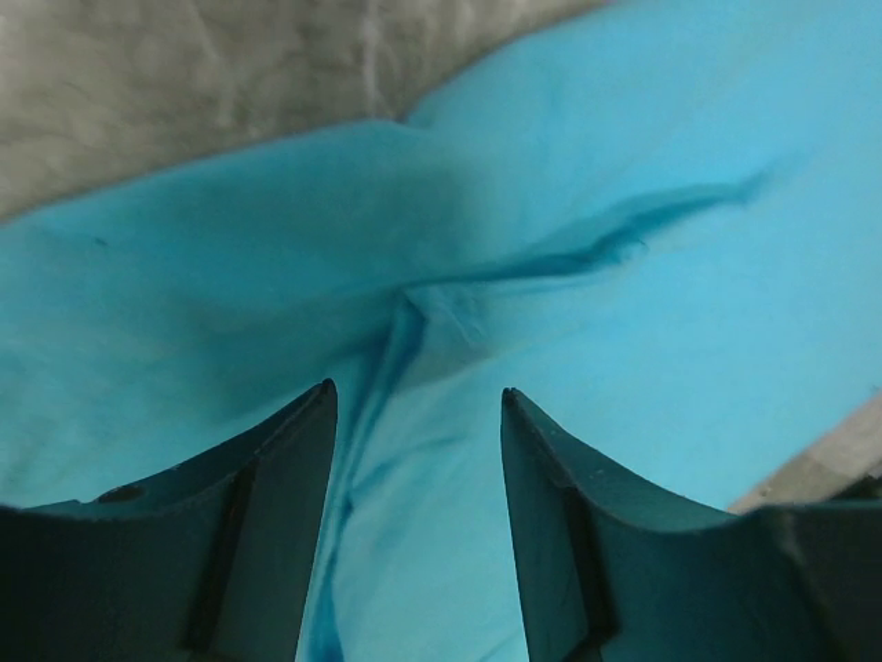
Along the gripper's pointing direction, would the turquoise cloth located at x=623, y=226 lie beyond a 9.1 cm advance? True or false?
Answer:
False.
